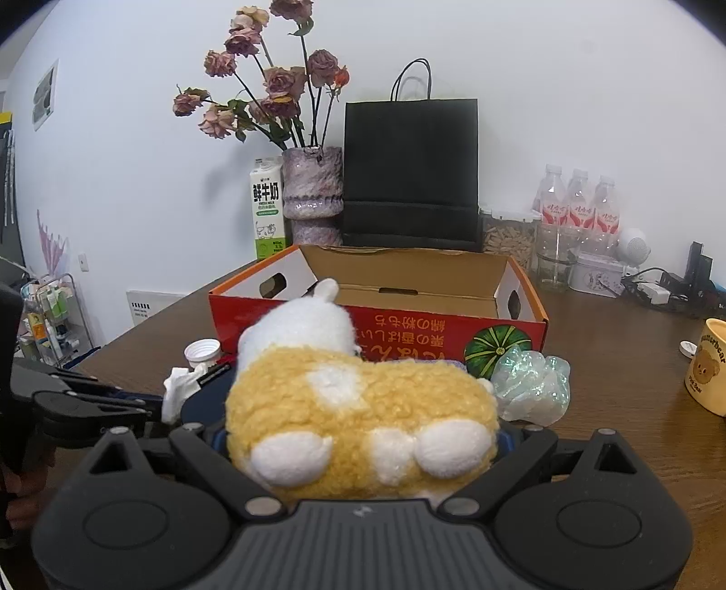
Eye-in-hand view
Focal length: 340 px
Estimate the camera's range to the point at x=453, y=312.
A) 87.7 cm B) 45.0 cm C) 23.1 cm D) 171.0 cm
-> B
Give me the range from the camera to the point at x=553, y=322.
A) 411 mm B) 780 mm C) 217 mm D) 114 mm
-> A
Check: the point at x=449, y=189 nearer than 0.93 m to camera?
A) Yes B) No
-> A
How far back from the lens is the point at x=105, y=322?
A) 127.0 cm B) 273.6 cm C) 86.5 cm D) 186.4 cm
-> A
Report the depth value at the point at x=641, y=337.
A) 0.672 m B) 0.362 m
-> B
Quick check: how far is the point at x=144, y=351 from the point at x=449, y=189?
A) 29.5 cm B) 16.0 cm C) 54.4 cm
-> C
